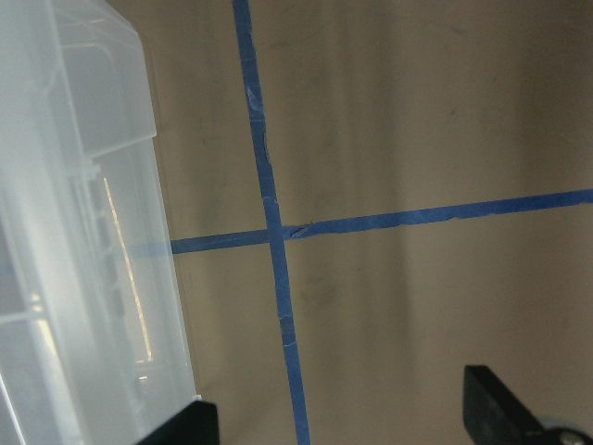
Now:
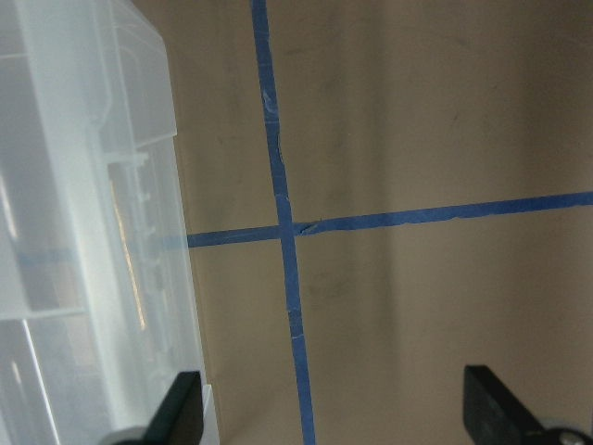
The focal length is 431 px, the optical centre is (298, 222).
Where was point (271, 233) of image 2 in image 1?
[259, 237]
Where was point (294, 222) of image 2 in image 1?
[283, 225]
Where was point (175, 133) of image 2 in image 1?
[155, 133]
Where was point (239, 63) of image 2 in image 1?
[220, 58]
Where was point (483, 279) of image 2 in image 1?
[483, 282]
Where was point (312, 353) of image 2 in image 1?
[305, 361]
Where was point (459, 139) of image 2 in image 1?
[456, 135]
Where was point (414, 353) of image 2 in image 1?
[412, 359]
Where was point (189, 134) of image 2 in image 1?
[170, 135]
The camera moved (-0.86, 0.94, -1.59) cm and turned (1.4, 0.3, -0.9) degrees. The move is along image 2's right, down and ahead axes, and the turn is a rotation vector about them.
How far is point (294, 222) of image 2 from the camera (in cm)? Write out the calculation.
Match in image 1: (283, 225)
Lens distortion: small
Without the rotation = (283, 225) rotated by (-1.4, -0.3, 0.9) degrees = (281, 235)
Disparity in x = 281 − 294 = -13 px
Pixels from centre = 281 − 298 = -17 px
Depth = (focal length × move right − pixels from centre × move ahead) / disparity = (431 × (-0.86) − (-17) × (-1.59)) / (-13) = (-370.66 − 27.03) / (-13) = -397.69 / (-13) = 30.6 cm
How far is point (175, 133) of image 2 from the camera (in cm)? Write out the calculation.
Match in image 1: (155, 133)
Lens distortion: small
Without the rotation = (155, 133) rotated by (-1.4, -0.3, 0.9) degrees = (155, 142)
Disparity in x = 155 − 175 = -20 px
Pixels from centre = 155 − 298 = -143 px
Depth = (focal length × move right − pixels from centre × move ahead) / disparity = (431 × (-0.86) − (-143) × (-1.59)) / (-20) = (-370.66 − 227.37) / (-20) = -598.03 / (-20) = 29.9 cm
